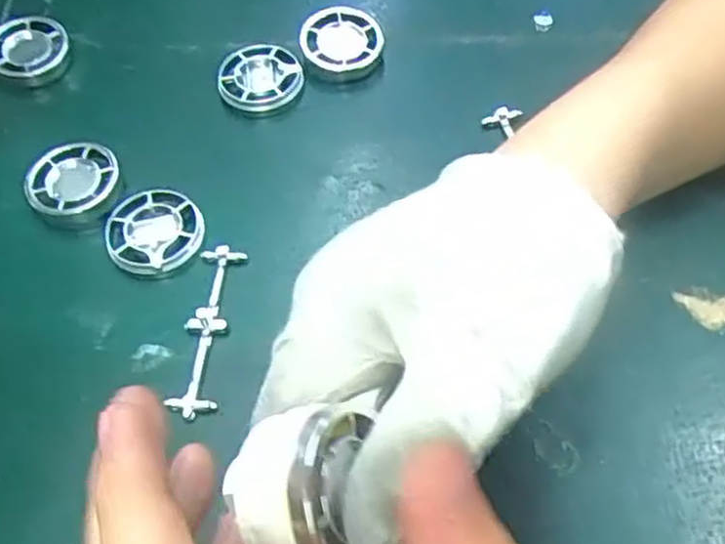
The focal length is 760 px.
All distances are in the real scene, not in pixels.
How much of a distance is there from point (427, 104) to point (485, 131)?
32mm

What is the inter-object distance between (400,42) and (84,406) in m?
0.223

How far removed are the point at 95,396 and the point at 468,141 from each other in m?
0.193

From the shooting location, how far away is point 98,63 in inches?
15.10

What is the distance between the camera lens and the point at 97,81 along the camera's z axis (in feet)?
1.245

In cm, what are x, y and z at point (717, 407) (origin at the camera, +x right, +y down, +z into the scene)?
(12.4, 4.7, 26.5)

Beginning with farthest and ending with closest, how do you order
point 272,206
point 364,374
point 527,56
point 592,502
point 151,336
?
1. point 527,56
2. point 272,206
3. point 151,336
4. point 592,502
5. point 364,374

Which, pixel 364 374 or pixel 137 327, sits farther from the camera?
pixel 137 327

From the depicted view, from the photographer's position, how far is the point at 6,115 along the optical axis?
0.359 meters

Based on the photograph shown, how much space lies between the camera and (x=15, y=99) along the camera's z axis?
1.201 feet

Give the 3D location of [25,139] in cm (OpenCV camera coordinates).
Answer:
(-15.6, -6.2, 35.1)

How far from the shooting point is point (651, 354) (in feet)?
0.905

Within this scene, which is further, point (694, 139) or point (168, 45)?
point (168, 45)

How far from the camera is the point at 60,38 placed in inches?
14.90

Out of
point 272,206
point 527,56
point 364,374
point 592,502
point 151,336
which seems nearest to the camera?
point 364,374

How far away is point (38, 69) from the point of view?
372mm

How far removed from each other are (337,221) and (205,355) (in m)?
0.079

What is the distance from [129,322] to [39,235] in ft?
0.206

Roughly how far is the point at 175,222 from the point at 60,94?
120 mm

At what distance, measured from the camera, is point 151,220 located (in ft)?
1.019

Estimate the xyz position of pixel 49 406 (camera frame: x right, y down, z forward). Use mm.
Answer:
(-116, 50, 280)

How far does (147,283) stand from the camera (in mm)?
304
